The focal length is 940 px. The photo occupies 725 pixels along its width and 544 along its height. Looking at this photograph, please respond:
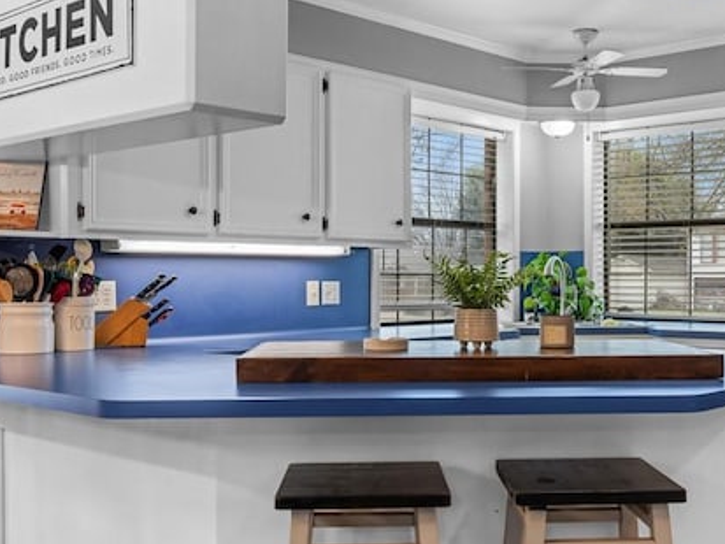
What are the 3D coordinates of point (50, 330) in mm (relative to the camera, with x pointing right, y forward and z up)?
(-1136, 3554, -215)

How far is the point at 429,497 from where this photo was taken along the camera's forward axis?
2057 mm

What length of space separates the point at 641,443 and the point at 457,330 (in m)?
0.59

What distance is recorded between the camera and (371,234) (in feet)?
15.2

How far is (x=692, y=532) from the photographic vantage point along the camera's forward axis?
2.44m

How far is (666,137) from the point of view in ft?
18.1

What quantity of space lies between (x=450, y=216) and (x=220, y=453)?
3.26 metres

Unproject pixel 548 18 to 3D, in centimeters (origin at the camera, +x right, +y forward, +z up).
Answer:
(97, 488, 133)

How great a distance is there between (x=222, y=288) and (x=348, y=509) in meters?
2.44

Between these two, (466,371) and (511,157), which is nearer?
(466,371)

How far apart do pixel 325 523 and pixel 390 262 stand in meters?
2.97

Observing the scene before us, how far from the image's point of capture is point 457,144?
547cm

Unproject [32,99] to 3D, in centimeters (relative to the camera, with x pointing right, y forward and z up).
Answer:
(-92, 273, 48)

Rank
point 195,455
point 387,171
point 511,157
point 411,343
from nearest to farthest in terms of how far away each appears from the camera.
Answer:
point 195,455
point 411,343
point 387,171
point 511,157

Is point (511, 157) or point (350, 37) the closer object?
point (350, 37)

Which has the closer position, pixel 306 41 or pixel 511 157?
pixel 306 41

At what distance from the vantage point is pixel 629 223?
566cm

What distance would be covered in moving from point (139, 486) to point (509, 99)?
12.1 feet

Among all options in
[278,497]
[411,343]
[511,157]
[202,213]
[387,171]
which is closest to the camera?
[278,497]

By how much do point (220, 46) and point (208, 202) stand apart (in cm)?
175

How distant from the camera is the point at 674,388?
2.28 metres

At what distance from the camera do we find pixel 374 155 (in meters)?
4.66

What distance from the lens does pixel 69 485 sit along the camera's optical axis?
9.42 ft
